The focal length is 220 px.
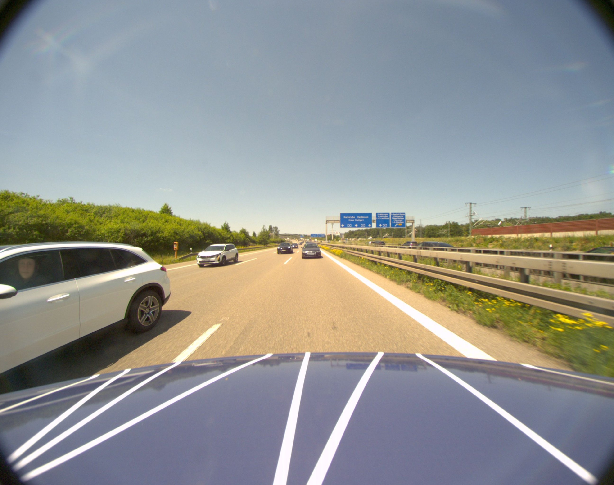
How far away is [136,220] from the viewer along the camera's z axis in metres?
29.8

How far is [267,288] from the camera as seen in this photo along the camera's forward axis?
8.00 metres

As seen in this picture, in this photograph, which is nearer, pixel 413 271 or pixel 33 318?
pixel 33 318

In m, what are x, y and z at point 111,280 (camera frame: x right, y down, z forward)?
(-3.58, 0.65, 3.91)

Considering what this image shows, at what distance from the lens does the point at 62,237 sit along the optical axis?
20.1m

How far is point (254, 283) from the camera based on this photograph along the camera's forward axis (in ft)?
29.7

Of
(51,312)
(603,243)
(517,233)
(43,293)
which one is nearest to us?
(51,312)

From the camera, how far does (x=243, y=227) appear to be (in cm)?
7711

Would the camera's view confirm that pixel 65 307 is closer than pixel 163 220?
Yes

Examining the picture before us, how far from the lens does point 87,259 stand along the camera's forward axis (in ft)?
10.8

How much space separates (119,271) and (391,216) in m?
62.7

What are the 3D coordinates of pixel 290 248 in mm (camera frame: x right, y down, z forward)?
(-2503, 518, 29629)

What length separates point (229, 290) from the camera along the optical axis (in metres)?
7.78

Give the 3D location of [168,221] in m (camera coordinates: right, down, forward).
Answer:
(-25.54, -4.23, 39.32)

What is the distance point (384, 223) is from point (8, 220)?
61762 mm

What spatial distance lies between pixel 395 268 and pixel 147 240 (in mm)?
32215

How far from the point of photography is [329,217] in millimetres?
60398

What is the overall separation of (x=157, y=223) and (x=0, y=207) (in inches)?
621

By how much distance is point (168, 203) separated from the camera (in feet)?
157

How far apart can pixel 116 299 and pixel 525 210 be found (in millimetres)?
102746

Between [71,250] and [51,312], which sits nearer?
[51,312]

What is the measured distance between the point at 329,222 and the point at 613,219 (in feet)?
153

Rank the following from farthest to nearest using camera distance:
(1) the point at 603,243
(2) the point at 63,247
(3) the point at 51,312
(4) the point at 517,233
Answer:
(4) the point at 517,233 → (1) the point at 603,243 → (2) the point at 63,247 → (3) the point at 51,312
